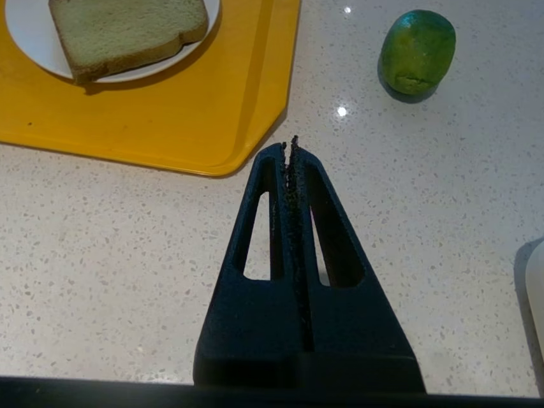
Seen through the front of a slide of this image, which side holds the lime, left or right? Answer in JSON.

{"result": "right"}

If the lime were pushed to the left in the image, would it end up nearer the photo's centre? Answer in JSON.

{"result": "yes"}

